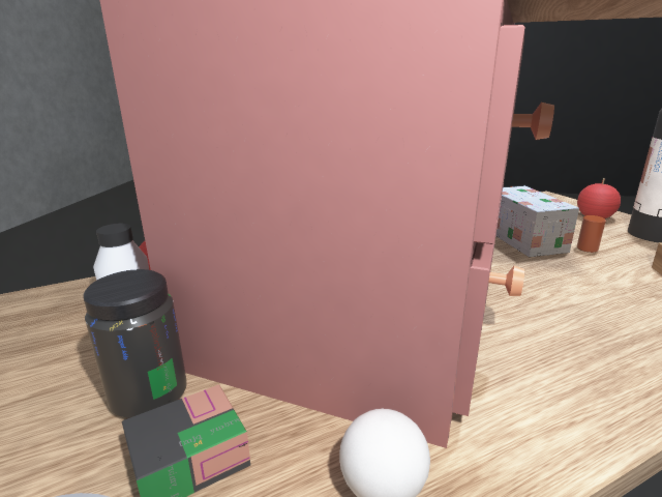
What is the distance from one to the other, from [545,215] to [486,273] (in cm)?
38.1

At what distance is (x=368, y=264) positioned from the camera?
0.944ft

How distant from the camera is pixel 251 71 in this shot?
0.882 ft

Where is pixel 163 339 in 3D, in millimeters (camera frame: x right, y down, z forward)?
(-127, 69, 334)

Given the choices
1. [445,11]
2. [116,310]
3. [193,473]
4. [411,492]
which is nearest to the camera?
[445,11]

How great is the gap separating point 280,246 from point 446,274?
0.11 m

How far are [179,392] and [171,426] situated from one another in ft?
0.21

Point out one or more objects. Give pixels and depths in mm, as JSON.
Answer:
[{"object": "ball", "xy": [384, 456], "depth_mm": 254}, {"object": "box", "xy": [186, 444], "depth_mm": 284}, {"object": "jar", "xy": [134, 341], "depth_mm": 318}]

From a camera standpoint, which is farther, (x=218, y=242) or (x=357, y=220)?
(x=218, y=242)

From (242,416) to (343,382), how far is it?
8.8cm

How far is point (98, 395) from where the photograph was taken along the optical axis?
37.5cm

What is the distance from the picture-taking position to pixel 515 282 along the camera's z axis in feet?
1.25

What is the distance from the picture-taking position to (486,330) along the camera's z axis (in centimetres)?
45.8

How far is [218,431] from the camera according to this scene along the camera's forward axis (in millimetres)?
294

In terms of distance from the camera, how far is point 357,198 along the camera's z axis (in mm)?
273

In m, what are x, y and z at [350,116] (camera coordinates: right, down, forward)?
(0.011, -0.077, 0.256)

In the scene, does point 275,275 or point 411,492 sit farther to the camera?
point 275,275

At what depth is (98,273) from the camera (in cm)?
41.5
